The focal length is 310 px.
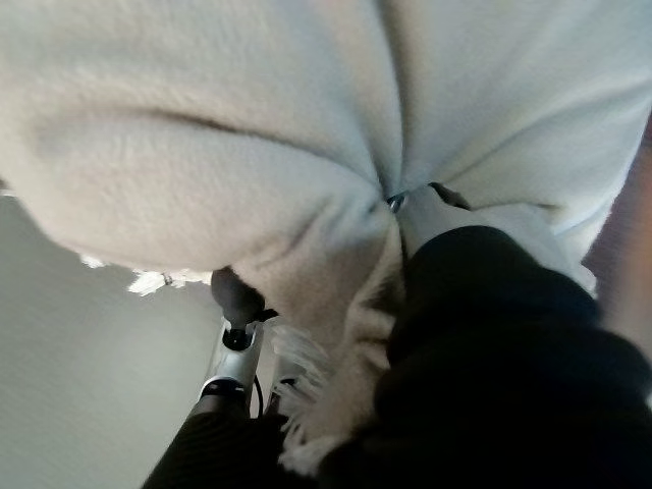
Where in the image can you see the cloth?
(255,153)

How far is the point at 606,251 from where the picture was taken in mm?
562
